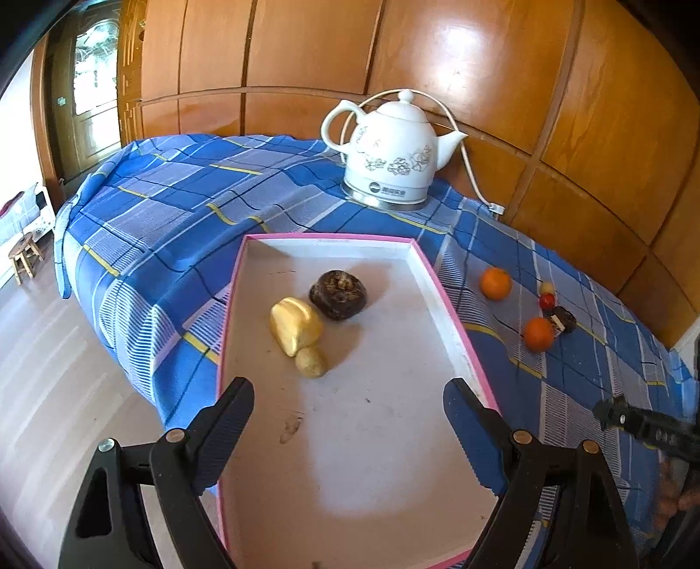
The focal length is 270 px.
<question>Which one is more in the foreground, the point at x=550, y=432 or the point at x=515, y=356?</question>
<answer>the point at x=550, y=432</answer>
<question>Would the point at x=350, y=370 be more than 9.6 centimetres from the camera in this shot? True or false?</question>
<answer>true</answer>
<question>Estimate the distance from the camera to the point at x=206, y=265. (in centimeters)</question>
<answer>22.8 centimetres</answer>
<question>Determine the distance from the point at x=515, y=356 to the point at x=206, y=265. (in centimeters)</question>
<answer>32.2 centimetres</answer>
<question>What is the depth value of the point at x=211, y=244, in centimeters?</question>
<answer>24.7 centimetres</answer>
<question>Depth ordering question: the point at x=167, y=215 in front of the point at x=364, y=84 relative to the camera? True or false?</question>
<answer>true</answer>
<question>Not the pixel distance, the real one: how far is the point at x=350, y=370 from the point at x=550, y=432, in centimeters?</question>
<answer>20.4 centimetres</answer>
